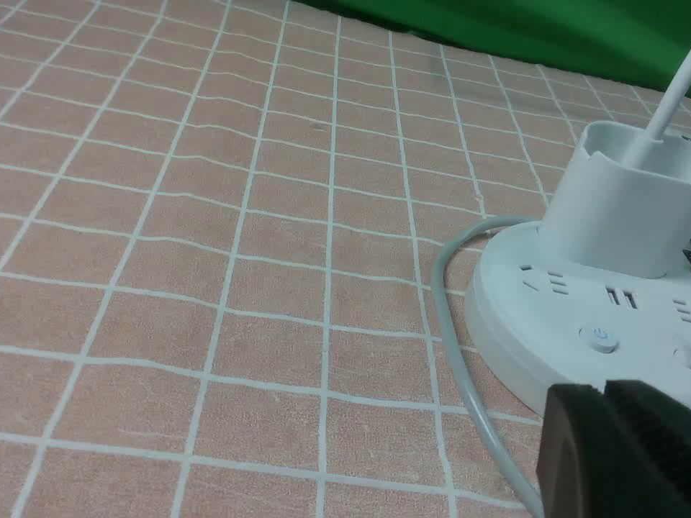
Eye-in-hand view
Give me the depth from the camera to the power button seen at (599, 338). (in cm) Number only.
27.9
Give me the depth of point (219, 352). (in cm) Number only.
27.9
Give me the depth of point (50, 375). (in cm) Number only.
25.4
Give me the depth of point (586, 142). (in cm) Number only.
31.4
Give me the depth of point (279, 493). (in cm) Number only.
23.3
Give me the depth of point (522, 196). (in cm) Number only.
43.2
